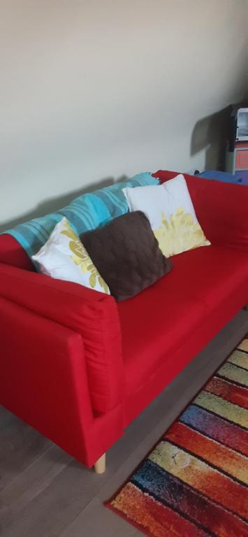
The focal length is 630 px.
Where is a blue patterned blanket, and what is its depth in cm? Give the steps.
Location: (79, 214)
Edges: (18, 240), (156, 179)
Size in the image = √((156 − 18)² + (240 − 179)²) = 151 px
Actual size ≈ 81.0 cm
Distance = focal length × actual size ÷ size in the image = 630 × 81.0 ÷ 151 = 337.9 cm
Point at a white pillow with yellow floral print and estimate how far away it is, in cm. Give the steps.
Location: (169, 215)
Edges: (146, 187), (195, 247)
Size in the image = √((195 − 146)² + (247 − 187)²) = 77 px
Actual size ≈ 45.3 cm
Distance = focal length × actual size ÷ size in the image = 630 × 45.3 ÷ 77 = 370.6 cm
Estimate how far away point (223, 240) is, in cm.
370.2
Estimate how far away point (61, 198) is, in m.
3.691
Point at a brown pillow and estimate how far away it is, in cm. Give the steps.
Location: (126, 254)
Edges: (107, 224), (147, 287)
Size in the image = √((147 − 107)² + (287 − 224)²) = 75 px
Actual size ≈ 38.5 cm
Distance = focal length × actual size ÷ size in the image = 630 × 38.5 ÷ 75 = 323.4 cm
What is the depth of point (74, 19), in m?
3.158
